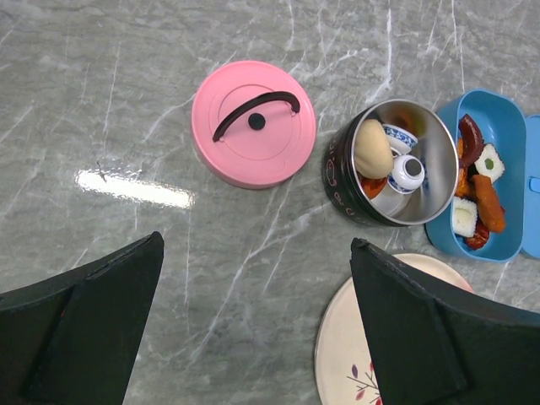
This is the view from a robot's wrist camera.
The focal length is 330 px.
### Straight-line distance, gripper fingertips to the round tin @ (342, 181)? I need it in centimeters. Roughly is fine.
17 cm away.

### I need the approach-axis distance from the fingertips to the beige bun. I need it in centimeters. Roughly is fine.
Looks like 15 cm.

### How far left or right of the fingertips is the beige bun? I need it in centimeters. Roughly is fine.
About 10 cm to the right, I think.

